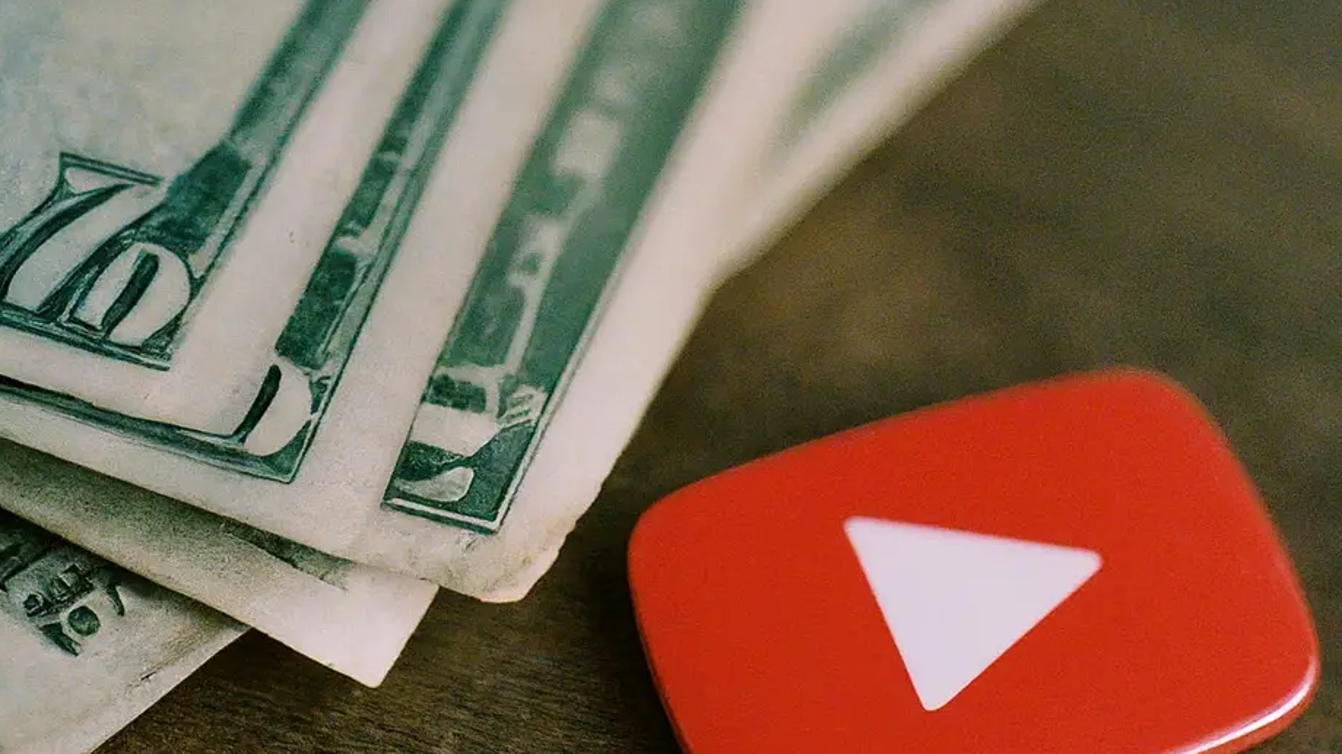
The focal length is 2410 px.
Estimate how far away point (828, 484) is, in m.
0.134
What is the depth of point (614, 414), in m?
0.138
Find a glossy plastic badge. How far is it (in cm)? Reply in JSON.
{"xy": [967, 620], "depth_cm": 12.9}
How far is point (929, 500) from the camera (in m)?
0.134
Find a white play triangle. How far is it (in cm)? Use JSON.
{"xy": [960, 595], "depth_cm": 13.0}
